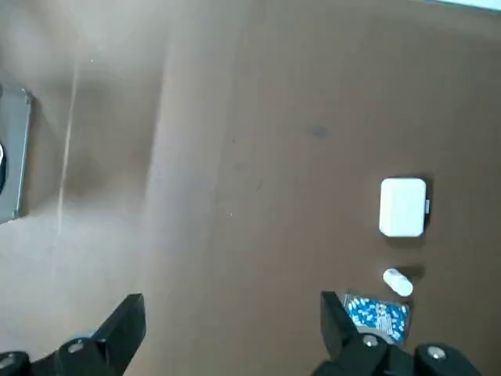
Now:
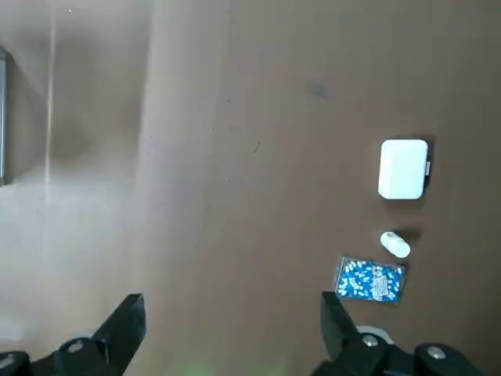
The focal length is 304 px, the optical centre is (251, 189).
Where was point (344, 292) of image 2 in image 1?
hidden
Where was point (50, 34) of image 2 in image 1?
[72, 80]
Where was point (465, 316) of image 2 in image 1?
[475, 359]
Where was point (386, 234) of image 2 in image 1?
[388, 271]
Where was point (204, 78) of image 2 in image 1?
[211, 120]
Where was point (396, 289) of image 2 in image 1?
[401, 328]
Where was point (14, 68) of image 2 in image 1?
[37, 110]
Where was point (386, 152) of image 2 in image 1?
[386, 190]
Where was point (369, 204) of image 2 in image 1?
[371, 241]
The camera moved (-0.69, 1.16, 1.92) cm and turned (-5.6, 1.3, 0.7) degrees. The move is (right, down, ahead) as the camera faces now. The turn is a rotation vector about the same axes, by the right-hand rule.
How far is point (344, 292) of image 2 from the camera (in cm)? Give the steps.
Match in image 1: hidden, so can't triangulate
Estimated depth ≈ 61.6 cm
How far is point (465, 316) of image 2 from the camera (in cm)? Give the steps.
Match in image 1: (475, 359)
Lens distortion: small
Without the rotation = (475, 359) rotated by (5.6, -1.3, -0.7) degrees = (456, 317)
Shift in x = 456 - 465 = -9 px, too small to triangulate
Estimated depth ≈ 64.2 cm
